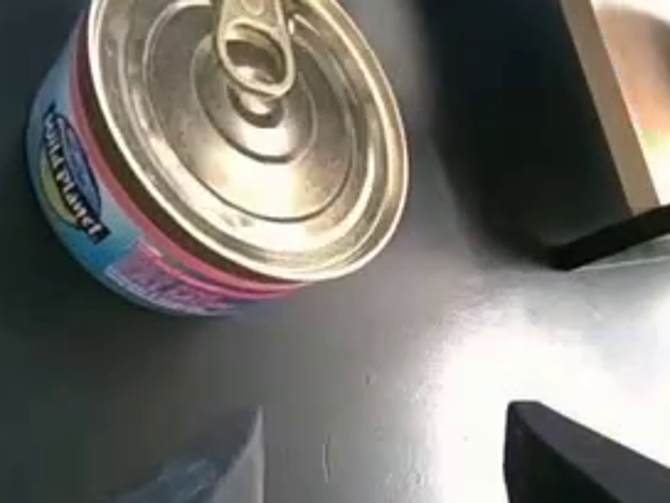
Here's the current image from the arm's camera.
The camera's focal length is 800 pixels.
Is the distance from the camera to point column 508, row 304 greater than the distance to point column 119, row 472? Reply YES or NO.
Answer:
YES
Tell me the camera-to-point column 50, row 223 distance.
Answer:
Around 18.3 cm
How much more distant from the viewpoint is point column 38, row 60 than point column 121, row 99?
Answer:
Around 4.0 cm
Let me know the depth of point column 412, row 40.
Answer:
Around 30.4 cm
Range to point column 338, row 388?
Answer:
Around 22.3 cm
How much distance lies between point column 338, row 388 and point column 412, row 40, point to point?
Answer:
Around 14.4 cm
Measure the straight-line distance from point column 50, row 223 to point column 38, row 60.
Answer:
Around 4.3 cm
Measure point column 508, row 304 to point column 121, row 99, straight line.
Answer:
Around 17.6 cm
